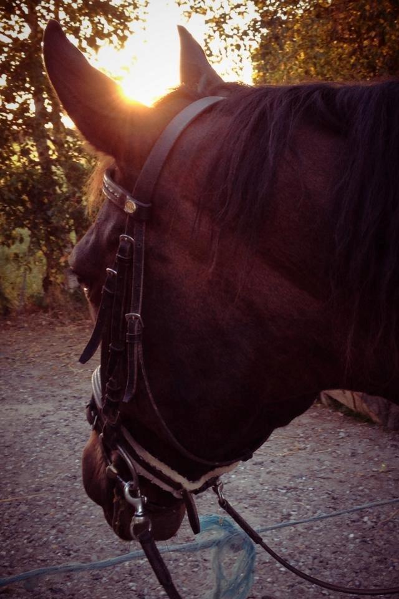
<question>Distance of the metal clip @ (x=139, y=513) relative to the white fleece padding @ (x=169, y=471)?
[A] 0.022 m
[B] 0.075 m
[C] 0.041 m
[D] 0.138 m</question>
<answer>B</answer>
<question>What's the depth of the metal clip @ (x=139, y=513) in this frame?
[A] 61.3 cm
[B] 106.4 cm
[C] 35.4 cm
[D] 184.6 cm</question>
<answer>B</answer>
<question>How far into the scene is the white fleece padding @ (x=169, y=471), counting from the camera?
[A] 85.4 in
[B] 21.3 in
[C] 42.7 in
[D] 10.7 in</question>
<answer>C</answer>
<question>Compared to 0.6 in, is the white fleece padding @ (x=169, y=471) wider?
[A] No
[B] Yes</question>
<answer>B</answer>
